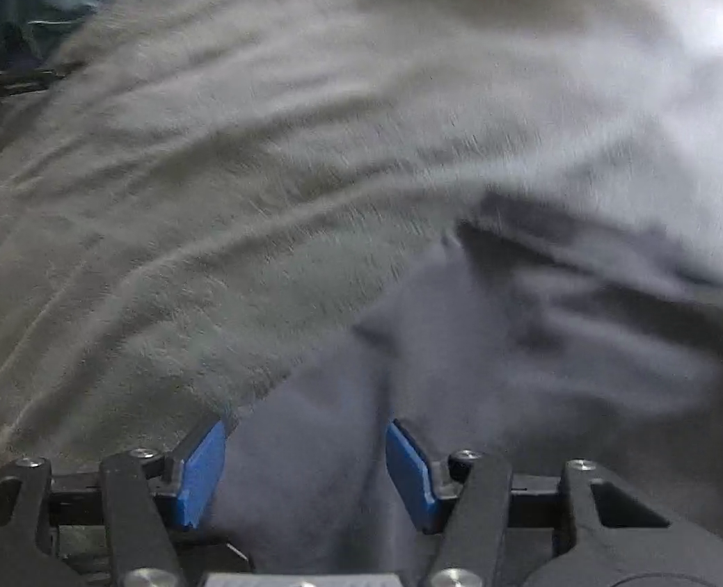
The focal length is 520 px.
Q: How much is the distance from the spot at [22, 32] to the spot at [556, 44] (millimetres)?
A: 600 mm
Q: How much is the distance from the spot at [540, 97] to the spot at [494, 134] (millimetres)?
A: 43 mm
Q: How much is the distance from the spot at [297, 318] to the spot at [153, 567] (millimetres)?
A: 188 mm
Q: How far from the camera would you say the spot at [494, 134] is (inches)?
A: 10.6 in
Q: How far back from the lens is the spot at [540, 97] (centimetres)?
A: 27.6 cm
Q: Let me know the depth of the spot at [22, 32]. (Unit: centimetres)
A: 48.7 cm
